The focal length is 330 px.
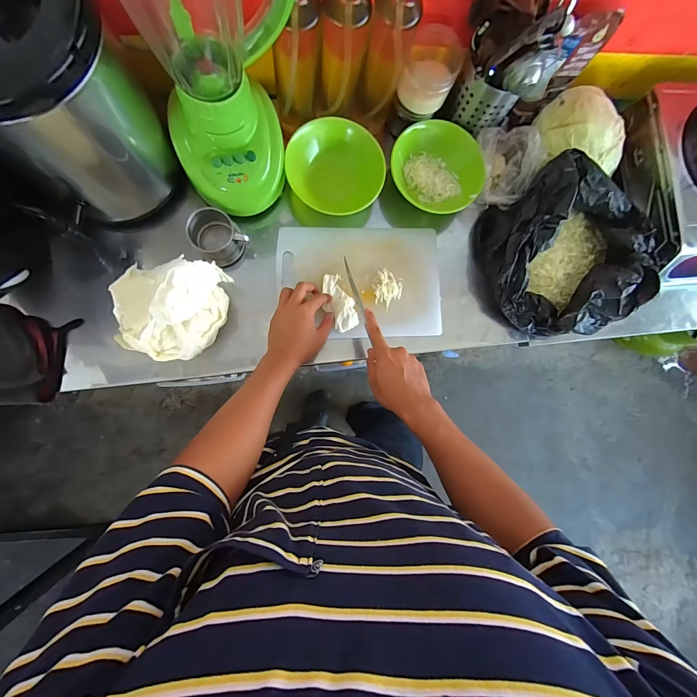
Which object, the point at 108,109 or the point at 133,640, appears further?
the point at 108,109

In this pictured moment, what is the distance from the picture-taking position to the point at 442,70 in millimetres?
521

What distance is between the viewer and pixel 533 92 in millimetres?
600

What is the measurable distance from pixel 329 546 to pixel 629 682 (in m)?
0.195

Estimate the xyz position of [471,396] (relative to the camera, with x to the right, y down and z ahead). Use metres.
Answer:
(0.544, 0.214, 1.446)

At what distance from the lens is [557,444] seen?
144.8 centimetres

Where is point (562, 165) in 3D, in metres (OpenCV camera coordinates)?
(0.353, -0.301, 0.539)

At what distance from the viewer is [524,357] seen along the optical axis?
57.64 inches

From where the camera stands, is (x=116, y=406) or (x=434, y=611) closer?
(x=434, y=611)

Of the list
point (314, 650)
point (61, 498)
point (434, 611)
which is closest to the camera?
point (314, 650)

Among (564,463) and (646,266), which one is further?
(564,463)

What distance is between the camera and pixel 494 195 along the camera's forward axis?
61.9 cm

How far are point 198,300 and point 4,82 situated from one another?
0.912ft

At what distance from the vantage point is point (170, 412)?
1.307 metres

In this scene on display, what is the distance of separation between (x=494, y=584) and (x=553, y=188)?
1.960 feet

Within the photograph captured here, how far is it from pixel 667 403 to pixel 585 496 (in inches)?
23.07

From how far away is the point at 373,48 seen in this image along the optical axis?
475 millimetres

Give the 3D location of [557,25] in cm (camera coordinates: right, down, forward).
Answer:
(28.2, -43.6, 44.2)

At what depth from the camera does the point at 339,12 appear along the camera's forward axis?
1.404ft

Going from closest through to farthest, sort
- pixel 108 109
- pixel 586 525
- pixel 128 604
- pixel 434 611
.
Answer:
1. pixel 434 611
2. pixel 128 604
3. pixel 108 109
4. pixel 586 525

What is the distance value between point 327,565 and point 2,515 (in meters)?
1.684

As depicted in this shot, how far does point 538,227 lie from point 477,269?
0.122 meters

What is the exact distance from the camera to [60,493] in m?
1.233
